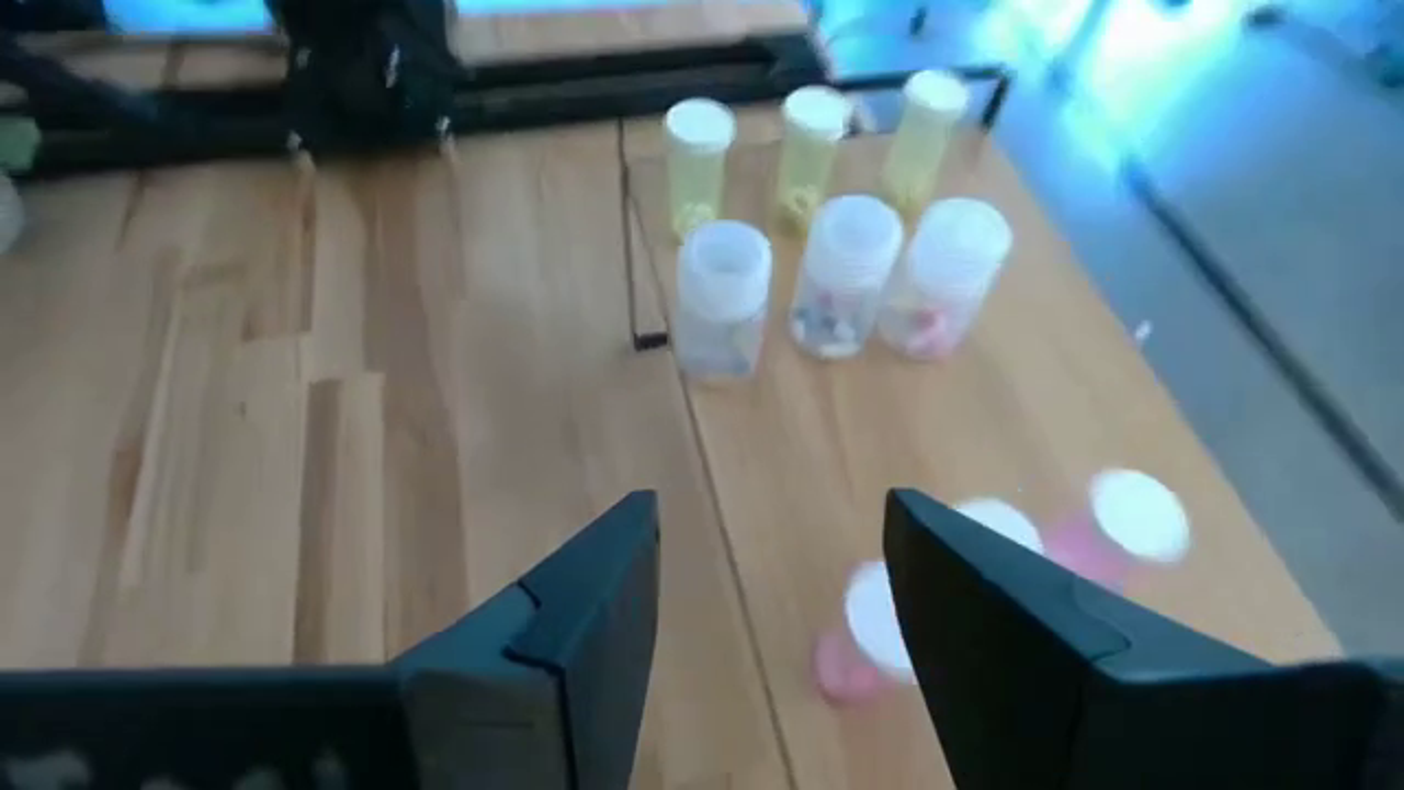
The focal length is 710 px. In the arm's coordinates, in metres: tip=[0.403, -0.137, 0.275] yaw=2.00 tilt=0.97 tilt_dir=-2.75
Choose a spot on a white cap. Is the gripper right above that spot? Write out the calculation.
White cap: at (1137, 512)
Where the gripper would land: (704, 766)
Gap right in the picture: about 0.154 m
Gap up in the picture: about 0.068 m
Picture right, in the arm's axes = (cos(yaw), sin(yaw)) = (cos(2.00), sin(2.00)) = (-0.416, 0.909)
Picture up, in the arm's axes = (-sin(yaw), cos(yaw)) = (-0.909, -0.416)
Move = gap right * picture right + gap up * picture up = 0.154 * (-0.416, 0.909) + 0.068 * (-0.909, -0.416) = (-0.126, 0.112) m
New position = tip + move = (0.403, -0.137) + (-0.126, 0.112) = (0.277, -0.025) m
Length of the move = sqrt((-0.126)^2 + 0.112^2) = 0.169 m
Lined up (within 0.02 m)? 0.169 >= 0.02, so no
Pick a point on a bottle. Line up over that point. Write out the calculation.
Bottle: at (957, 251)
Where the gripper would land: (704, 766)
Gap right in the picture: about 0.113 m
Gap up in the picture: about 0.206 m
Picture right, in the arm's axes = (cos(yaw), sin(yaw)) = (cos(2.00), sin(2.00)) = (-0.416, 0.909)
Picture up, in the arm's axes = (-sin(yaw), cos(yaw)) = (-0.909, -0.416)
Move = gap right * picture right + gap up * picture up = 0.113 * (-0.416, 0.909) + 0.206 * (-0.909, -0.416) = (-0.234, 0.017) m
New position = tip + move = (0.403, -0.137) + (-0.234, 0.017) = (0.169, -0.120) m
Length of the move = sqrt((-0.234)^2 + 0.017^2) = 0.235 m
Lined up before moving (within 0.02 m)? 0.235 >= 0.02, so no
